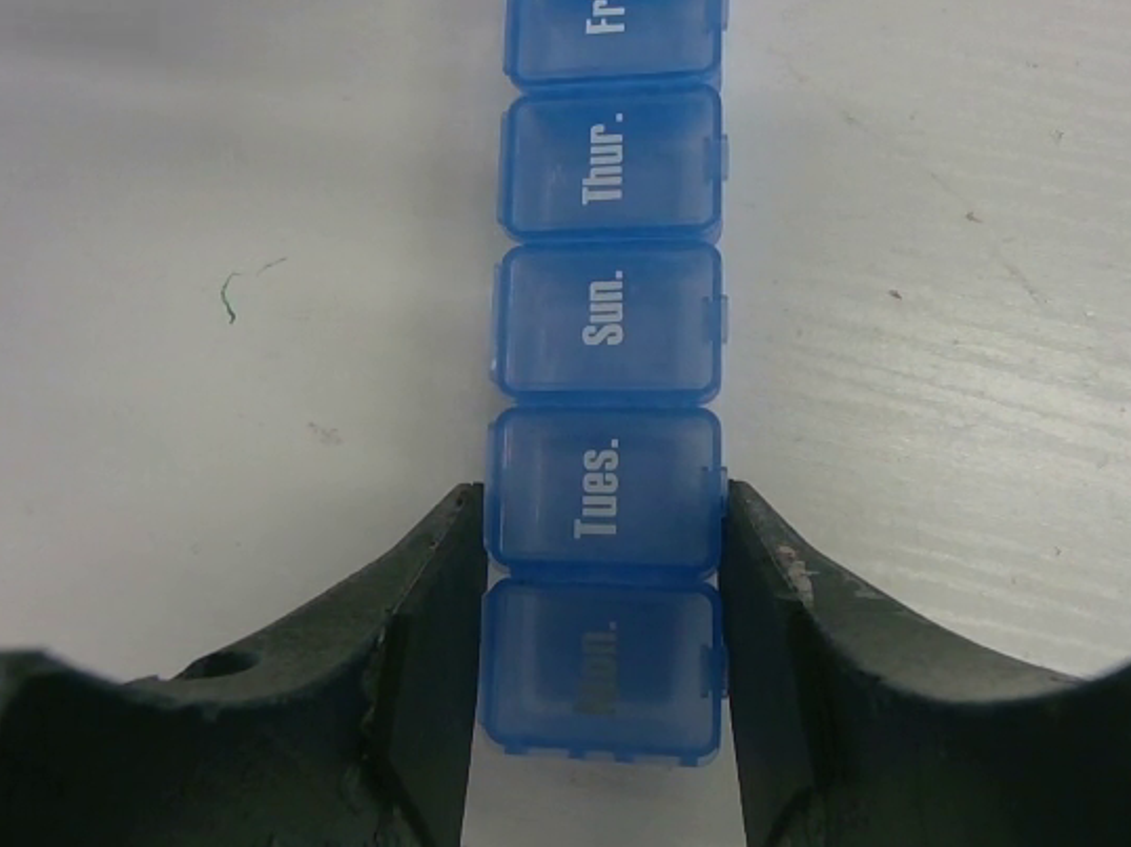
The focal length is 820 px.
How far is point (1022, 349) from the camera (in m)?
0.15
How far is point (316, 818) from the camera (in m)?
0.06
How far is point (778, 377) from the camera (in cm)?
15.7
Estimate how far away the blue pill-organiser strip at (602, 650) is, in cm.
12.7
